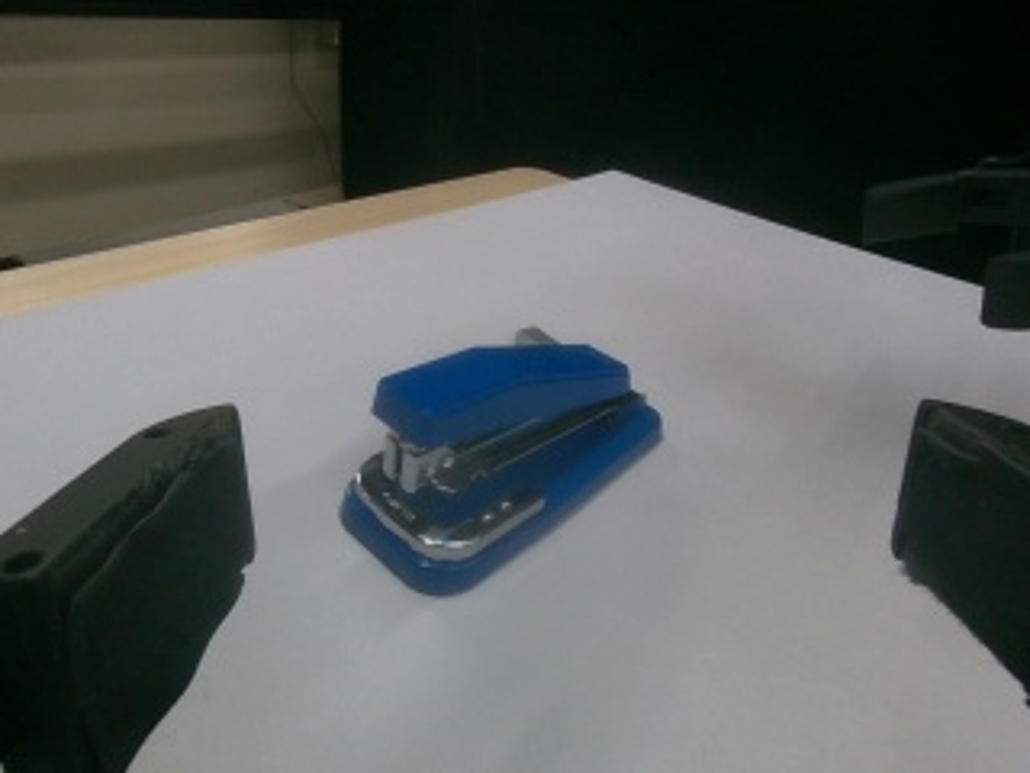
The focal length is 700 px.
The blue stapler @ 519,423 is how far from the camera in cm?
Answer: 23.0
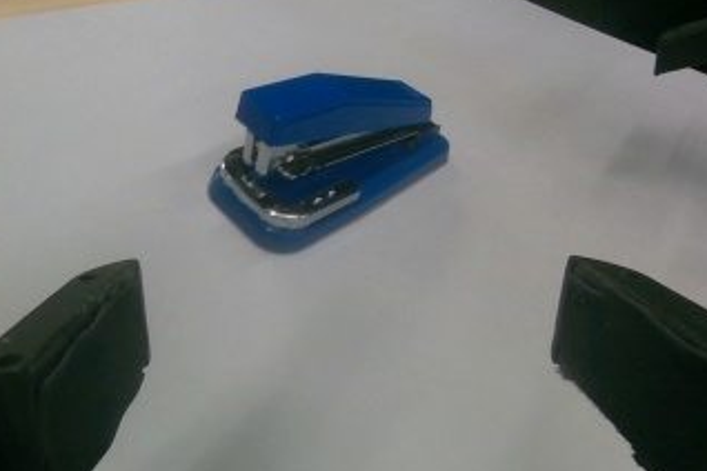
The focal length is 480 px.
The blue stapler @ 343,143 is how far from the camera in cm?
Answer: 22.1
